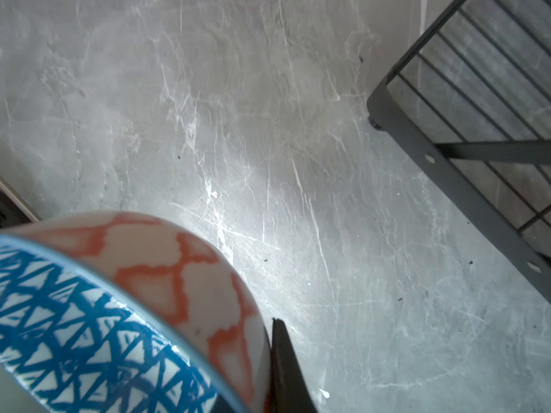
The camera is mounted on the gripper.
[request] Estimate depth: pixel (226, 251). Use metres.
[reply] I'd estimate 0.261 m.
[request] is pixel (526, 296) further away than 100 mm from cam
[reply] yes
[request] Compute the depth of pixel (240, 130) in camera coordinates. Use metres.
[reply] It's roughly 0.234 m from the lens.
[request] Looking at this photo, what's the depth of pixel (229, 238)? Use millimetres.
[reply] Pixel (229, 238) sits about 257 mm away.
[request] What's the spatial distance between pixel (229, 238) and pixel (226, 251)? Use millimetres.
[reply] Around 15 mm.
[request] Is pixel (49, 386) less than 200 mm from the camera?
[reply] yes
